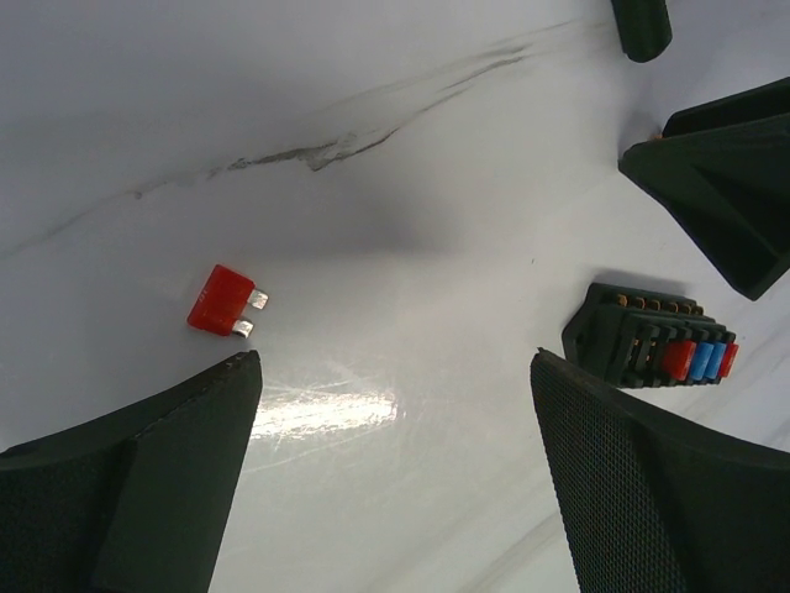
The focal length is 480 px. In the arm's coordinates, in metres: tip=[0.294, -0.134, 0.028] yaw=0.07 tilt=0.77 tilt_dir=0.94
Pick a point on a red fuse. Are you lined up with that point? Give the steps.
Red fuse: at (226, 293)
Spot straight below the gripper: (343, 333)
Error right in the picture ≈ -0.038 m
Error up in the picture ≈ 0.022 m
Picture right, in the arm's axes = (cos(yaw), sin(yaw)) = (cos(0.07), sin(0.07)) = (0.998, 0.070)
Picture up, in the arm's axes = (-sin(yaw), cos(yaw)) = (-0.070, 0.998)
Move = error right * picture right + error up * picture up = -0.038 * (0.998, 0.070) + 0.022 * (-0.070, 0.998) = (-0.039, 0.019) m
Goal = tip + move = (0.294, -0.134) + (-0.039, 0.019) = (0.255, -0.115) m
Distance to move = sqrt((-0.039)^2 + 0.019^2) = 0.043 m
Lined up (within 0.02 m)? 0.043 >= 0.02, so no
